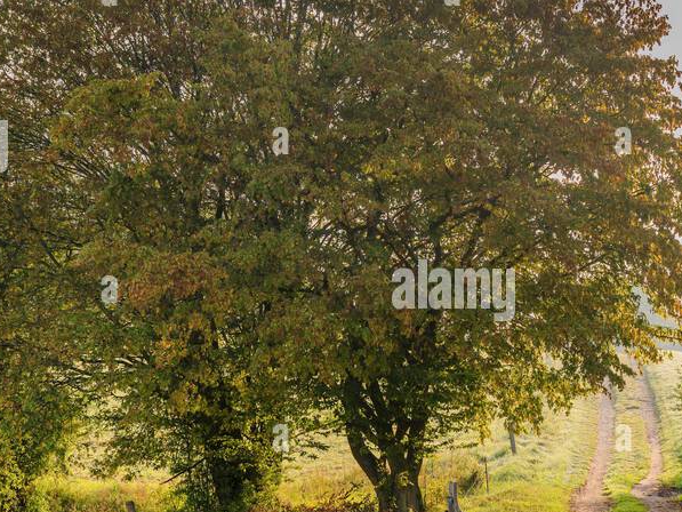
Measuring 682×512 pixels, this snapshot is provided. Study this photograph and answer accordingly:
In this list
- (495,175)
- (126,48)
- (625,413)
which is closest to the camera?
(495,175)

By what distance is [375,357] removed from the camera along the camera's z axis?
804 inches

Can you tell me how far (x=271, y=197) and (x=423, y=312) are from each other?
5062mm

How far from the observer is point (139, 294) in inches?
738

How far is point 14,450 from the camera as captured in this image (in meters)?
26.6

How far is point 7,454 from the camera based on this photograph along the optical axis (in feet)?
84.4

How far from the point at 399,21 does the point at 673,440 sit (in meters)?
32.0

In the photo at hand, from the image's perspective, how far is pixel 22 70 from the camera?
24.3 metres

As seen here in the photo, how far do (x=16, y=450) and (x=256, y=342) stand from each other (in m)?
10.7

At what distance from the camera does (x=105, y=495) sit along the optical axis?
30.3m

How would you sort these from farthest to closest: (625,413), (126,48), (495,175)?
(625,413), (126,48), (495,175)

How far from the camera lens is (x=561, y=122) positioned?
784 inches

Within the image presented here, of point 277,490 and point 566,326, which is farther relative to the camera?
point 277,490

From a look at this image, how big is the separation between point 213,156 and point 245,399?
6532 mm

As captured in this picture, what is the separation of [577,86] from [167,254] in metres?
11.6

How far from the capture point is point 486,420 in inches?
929

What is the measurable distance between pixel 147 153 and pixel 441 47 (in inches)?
326

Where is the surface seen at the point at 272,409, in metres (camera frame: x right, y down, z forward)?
(-1.88, 4.37, 22.45)

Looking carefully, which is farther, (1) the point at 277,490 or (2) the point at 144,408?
(1) the point at 277,490

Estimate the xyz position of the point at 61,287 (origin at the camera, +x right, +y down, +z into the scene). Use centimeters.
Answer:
(-749, 95, 2290)

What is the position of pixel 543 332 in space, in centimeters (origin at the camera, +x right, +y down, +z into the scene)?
(542, 202, 2051)

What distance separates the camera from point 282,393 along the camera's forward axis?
21.5 m
